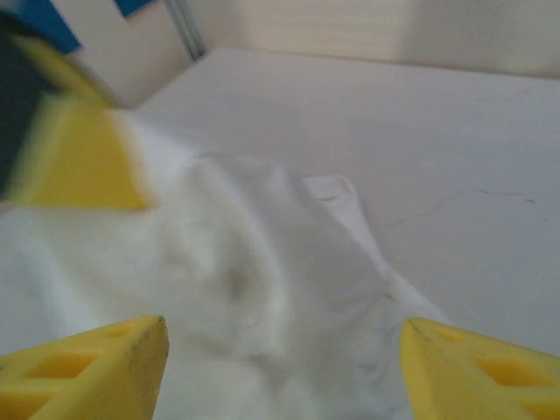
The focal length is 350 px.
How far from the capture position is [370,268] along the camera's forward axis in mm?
347

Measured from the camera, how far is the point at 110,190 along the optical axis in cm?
10.6

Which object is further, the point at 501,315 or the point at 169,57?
the point at 169,57

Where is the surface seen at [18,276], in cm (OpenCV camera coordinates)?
(-36.2, 9.2, 47.5)

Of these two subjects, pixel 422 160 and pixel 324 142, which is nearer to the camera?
pixel 422 160

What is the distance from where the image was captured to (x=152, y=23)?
0.75 meters

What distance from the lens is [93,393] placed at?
0.06 metres

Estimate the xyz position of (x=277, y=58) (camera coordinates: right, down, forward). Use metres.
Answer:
(-0.001, -0.307, 0.692)

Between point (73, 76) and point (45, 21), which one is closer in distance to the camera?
point (73, 76)

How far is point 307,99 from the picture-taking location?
22.49 inches

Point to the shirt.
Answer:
[254, 279]

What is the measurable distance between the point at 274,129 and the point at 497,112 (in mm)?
307

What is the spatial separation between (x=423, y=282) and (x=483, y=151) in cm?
19.3

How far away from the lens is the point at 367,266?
0.35 meters

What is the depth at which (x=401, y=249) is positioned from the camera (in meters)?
0.35

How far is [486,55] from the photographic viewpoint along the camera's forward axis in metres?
0.49

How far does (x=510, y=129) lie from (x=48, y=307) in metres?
0.61

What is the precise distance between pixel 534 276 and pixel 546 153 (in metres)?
0.16
